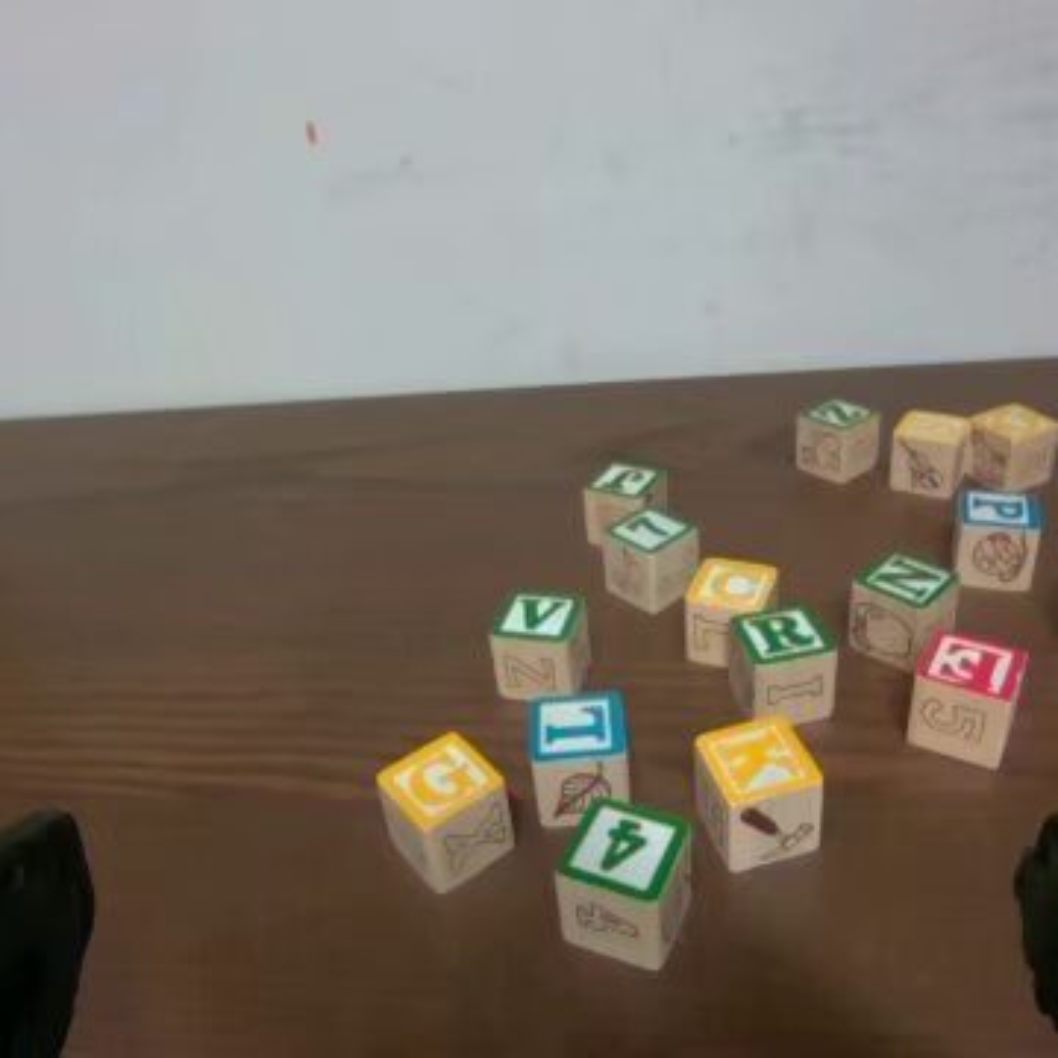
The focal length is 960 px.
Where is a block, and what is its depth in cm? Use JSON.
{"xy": [439, 789], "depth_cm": 28.8}
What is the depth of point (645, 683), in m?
0.366
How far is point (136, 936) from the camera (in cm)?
28.9
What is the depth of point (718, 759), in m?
0.288
